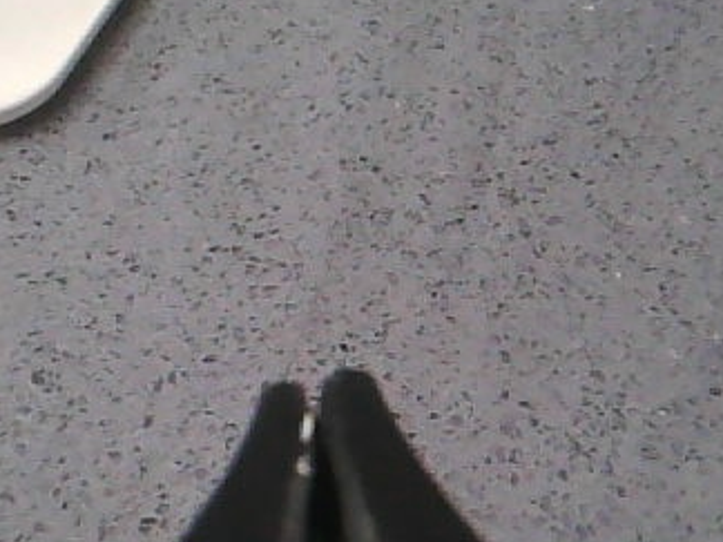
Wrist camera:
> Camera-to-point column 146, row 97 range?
Depth: 0.324 m.
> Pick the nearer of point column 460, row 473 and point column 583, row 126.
Point column 460, row 473, it seems.
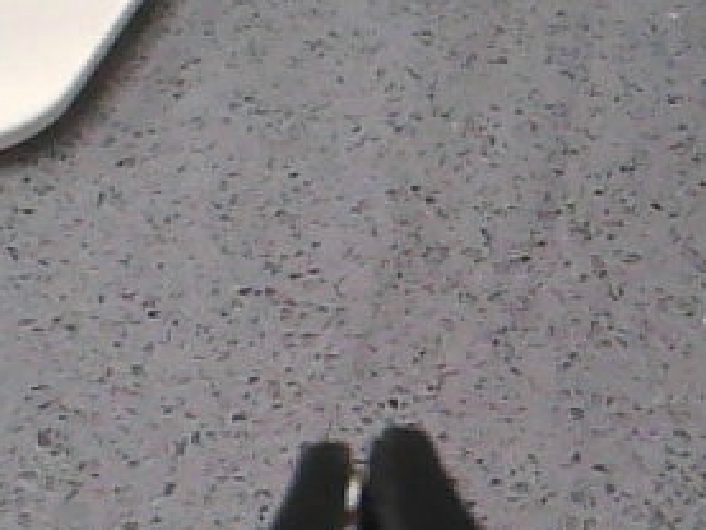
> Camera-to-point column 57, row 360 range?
Depth: 0.282 m.
